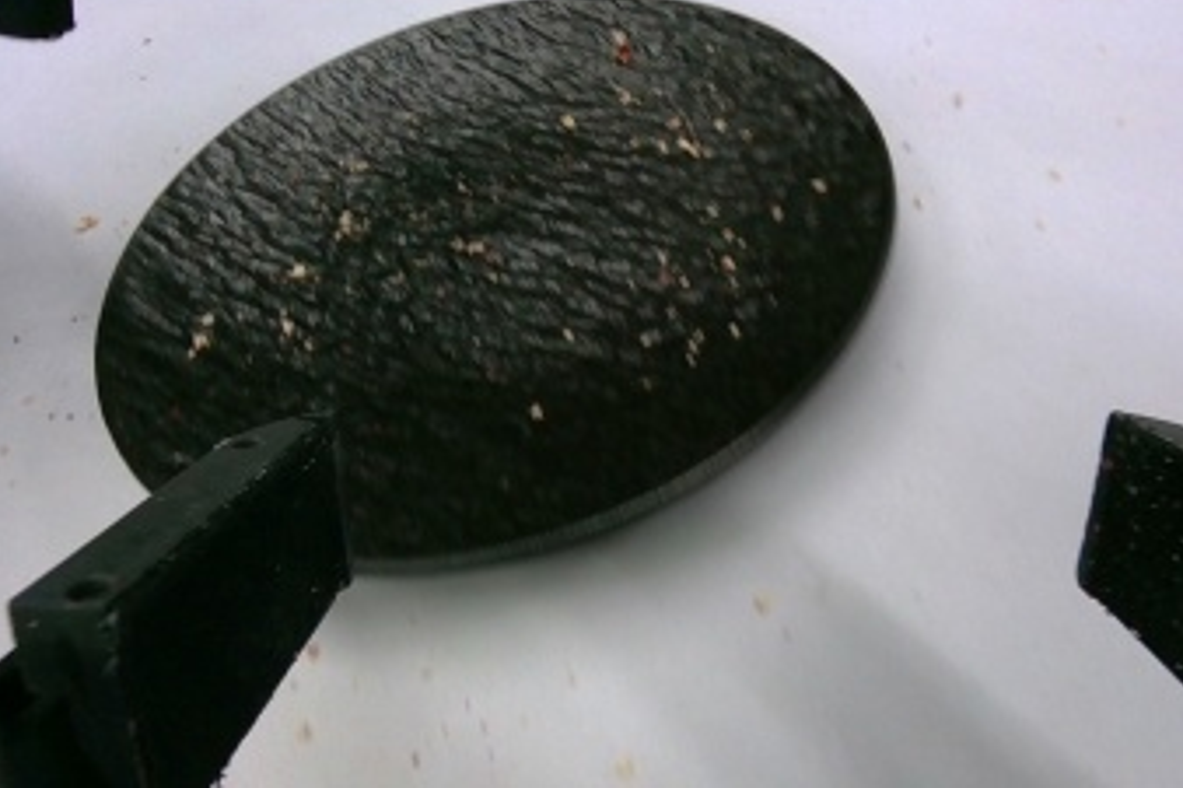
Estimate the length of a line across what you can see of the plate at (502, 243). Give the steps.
Real span ≈ 20.0 cm
Opposite edges: (108, 418), (883, 144)
Span in the image = √((883 − 108)² + (418 − 144)²) = 822 px
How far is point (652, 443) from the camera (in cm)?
15.6
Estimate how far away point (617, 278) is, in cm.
19.7
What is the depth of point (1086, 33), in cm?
24.6
